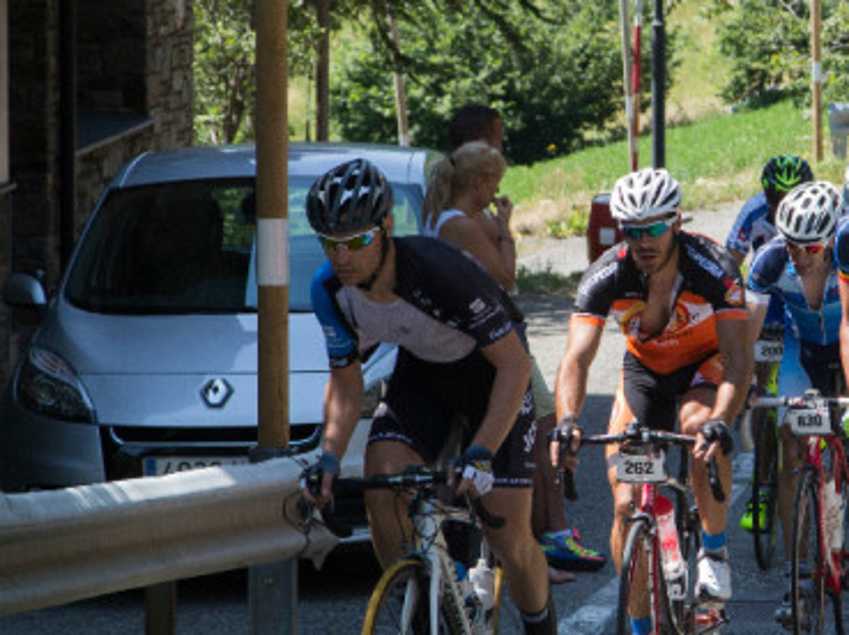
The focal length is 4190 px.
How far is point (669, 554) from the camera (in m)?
14.398
